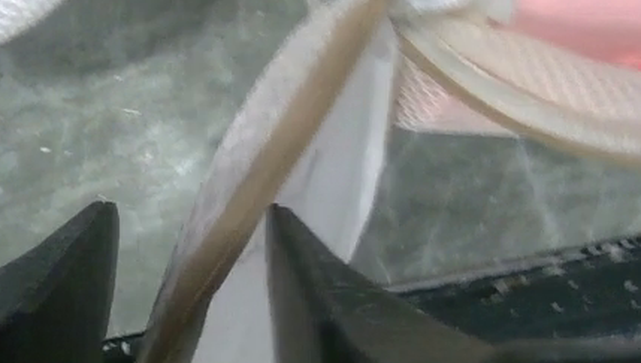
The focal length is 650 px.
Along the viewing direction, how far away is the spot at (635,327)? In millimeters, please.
It's 405 mm away.
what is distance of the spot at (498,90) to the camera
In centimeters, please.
21.9 cm.
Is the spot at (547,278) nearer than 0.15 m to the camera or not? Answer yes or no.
No
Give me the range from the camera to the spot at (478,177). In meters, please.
It's about 0.349 m away.
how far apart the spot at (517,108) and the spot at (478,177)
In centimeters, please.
Around 13.0 cm.
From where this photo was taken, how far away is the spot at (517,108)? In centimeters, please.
22.1 cm, roughly.
